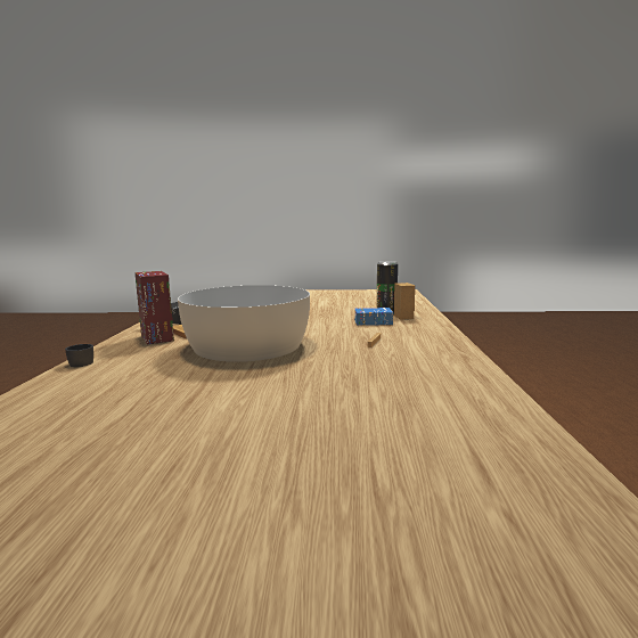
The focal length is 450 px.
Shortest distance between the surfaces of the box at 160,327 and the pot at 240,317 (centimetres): 4
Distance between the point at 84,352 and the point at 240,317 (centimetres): 28
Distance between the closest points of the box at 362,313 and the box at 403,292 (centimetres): 3
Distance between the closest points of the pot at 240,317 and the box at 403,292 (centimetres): 28
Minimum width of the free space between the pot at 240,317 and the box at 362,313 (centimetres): 16
